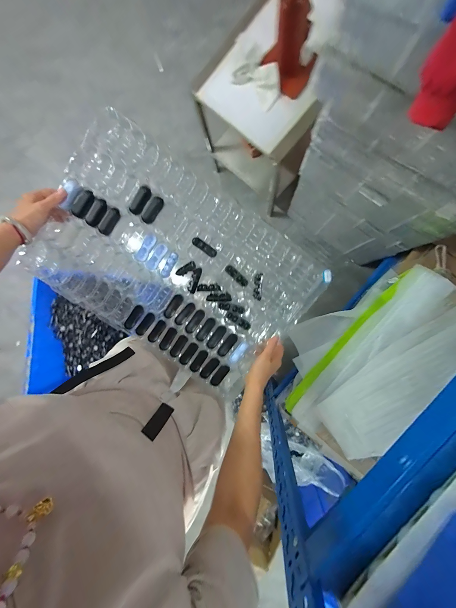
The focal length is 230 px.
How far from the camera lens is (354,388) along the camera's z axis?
0.599m

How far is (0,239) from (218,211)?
1.302ft

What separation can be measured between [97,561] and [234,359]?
413 mm

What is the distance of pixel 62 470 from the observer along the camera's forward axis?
0.202 m

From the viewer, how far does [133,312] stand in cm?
55.4

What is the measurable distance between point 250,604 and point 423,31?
79.0 cm

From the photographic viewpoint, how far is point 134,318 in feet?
1.825

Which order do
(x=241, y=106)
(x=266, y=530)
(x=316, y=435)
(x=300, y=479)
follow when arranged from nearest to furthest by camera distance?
(x=316, y=435), (x=241, y=106), (x=300, y=479), (x=266, y=530)

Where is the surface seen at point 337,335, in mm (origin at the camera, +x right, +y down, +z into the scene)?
(360, 102, 766)

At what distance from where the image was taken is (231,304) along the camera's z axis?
539 millimetres

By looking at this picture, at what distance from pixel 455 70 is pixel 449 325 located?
48.7 cm

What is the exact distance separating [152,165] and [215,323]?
14.54 inches

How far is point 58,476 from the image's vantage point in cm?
19.7

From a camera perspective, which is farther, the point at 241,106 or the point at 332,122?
the point at 241,106

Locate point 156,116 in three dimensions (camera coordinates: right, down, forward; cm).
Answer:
(-52.2, -137.3, 171.1)

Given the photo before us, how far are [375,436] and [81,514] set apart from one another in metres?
0.591

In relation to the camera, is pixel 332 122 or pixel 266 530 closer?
pixel 332 122

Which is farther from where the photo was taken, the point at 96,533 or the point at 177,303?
the point at 177,303

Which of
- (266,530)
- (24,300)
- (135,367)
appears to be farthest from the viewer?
(24,300)

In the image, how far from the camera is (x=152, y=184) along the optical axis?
49.8cm

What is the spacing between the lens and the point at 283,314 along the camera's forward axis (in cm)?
54.3

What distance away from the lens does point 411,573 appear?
0.912 ft

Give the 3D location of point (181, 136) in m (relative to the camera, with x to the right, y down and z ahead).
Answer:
(-0.276, -1.003, 1.394)
